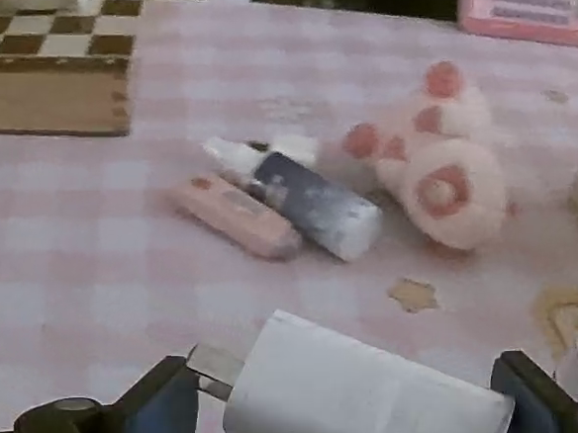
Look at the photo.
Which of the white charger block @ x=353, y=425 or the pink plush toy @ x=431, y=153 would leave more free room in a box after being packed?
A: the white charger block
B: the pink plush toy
A

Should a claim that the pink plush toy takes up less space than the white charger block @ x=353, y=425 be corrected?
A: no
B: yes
B

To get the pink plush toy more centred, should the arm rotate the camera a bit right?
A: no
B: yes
B

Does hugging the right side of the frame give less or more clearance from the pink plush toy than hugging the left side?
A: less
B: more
A

